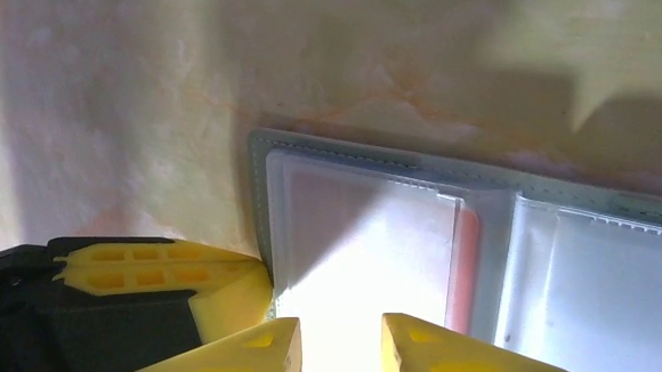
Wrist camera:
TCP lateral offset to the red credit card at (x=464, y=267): 0.031 metres to the right
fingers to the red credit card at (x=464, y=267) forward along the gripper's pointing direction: 0.020 metres
